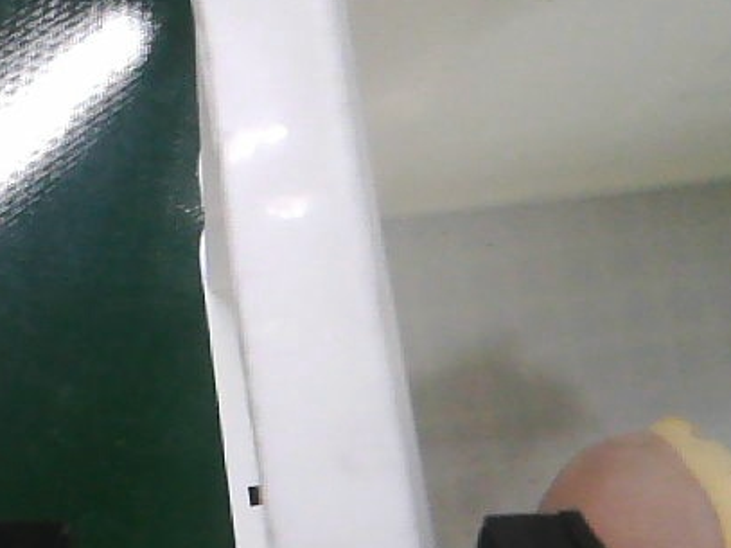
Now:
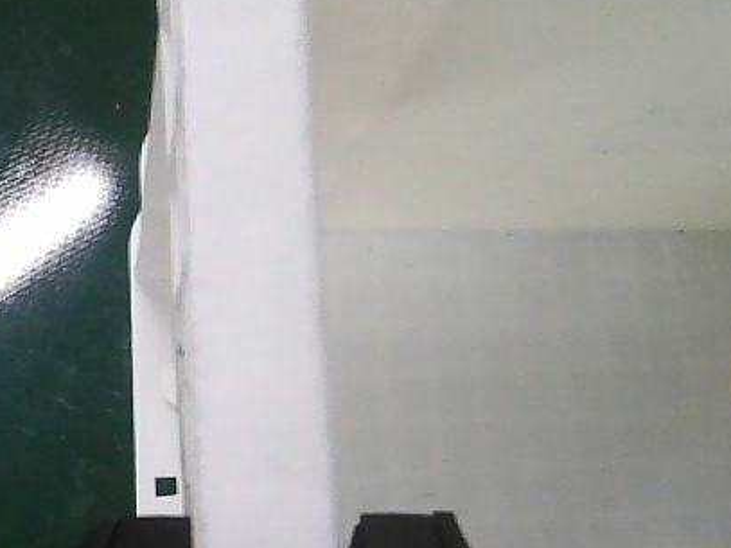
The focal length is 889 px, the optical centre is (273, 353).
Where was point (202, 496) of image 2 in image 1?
moved
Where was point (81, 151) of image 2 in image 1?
[48, 11]
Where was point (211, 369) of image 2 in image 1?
moved
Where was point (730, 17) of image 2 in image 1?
out of view
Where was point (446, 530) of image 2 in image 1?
on the gripper
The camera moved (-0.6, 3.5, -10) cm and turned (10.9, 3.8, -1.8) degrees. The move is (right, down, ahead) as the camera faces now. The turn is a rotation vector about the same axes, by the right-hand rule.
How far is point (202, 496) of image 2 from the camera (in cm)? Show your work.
In image 1: it moved, so can't triangulate
Depth by eye ~ 9.6 cm
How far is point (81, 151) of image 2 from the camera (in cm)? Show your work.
In image 1: (48, 11)
Lens distortion: small
Without the rotation = (48, 11) rotated by (-10.9, -3.8, 1.8) degrees = (6, 182)
Disparity in x = 6 - 81 = -75 px
Pixels from centre = 6 - 273 = -267 px
Depth = (focal length * move right - pixels from centre * move ahead) / disparity = (889 * (-0.6) - (-267) * (-10)) / (-75) = (-533.4 - 2670) / (-75) = -3203.4 / (-75) = 42.7 cm
